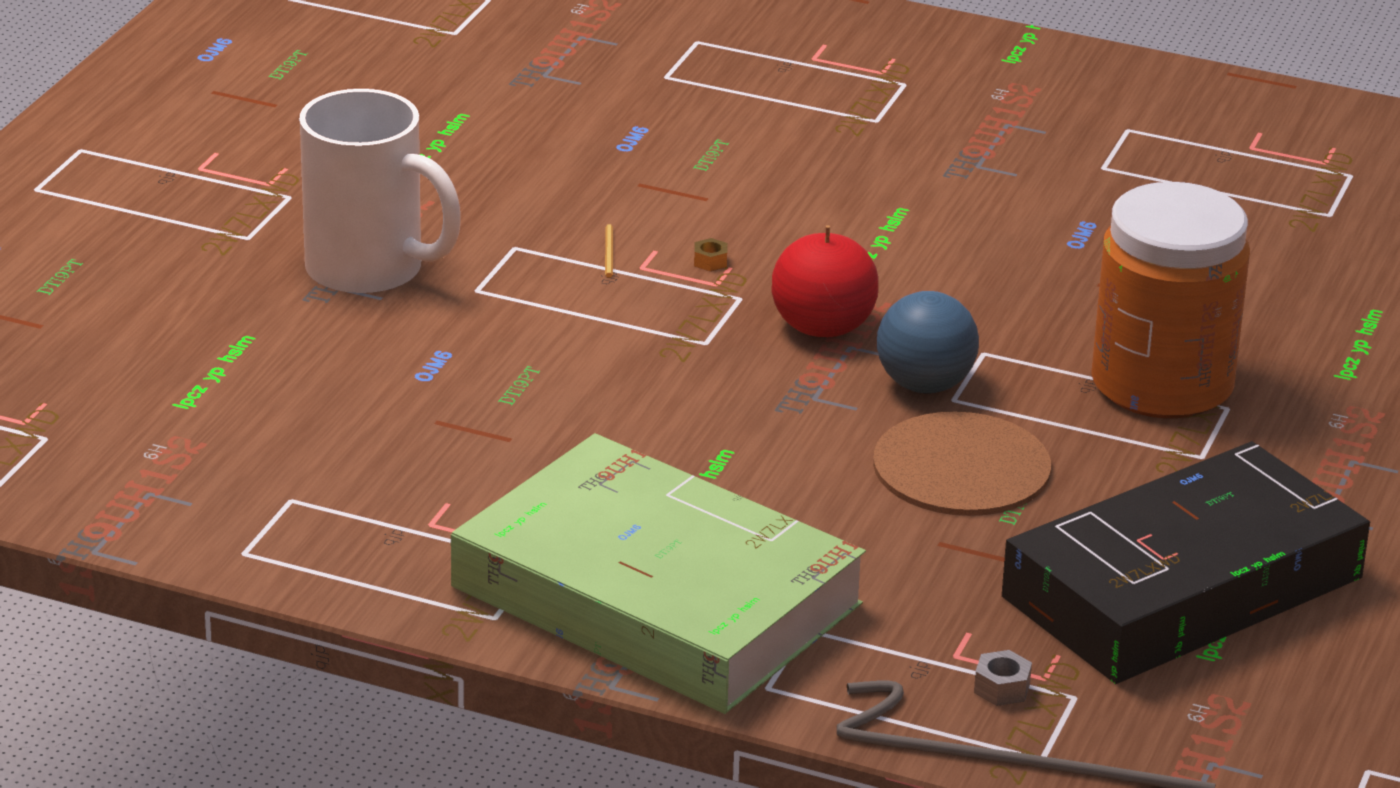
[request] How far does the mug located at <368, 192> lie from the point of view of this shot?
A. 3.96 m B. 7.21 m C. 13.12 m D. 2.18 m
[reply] D.
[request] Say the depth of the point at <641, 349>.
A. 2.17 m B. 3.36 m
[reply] A.
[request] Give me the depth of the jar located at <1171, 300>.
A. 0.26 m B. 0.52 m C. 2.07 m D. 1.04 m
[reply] C.
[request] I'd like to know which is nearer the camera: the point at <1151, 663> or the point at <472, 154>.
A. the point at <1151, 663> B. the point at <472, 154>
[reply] A.
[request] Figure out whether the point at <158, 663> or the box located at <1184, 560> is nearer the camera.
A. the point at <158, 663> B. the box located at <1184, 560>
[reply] B.
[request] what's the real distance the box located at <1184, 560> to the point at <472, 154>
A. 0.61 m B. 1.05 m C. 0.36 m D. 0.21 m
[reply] A.
